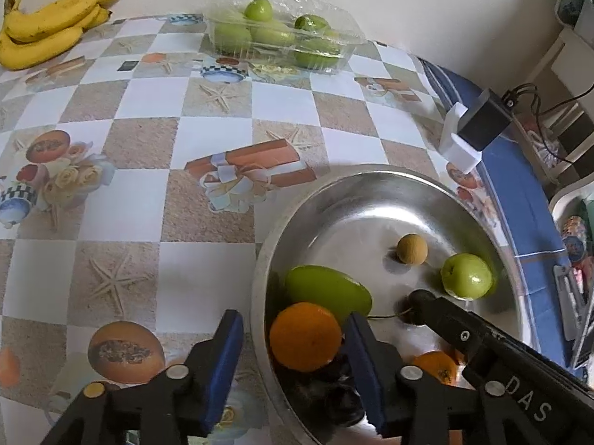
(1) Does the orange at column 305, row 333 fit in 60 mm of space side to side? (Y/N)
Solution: Y
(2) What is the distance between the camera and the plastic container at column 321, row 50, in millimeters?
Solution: 275
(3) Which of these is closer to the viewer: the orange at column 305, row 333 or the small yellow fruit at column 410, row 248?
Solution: orange
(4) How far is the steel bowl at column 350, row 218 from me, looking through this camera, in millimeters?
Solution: 224
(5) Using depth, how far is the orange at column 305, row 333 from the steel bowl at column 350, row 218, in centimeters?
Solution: 10.8
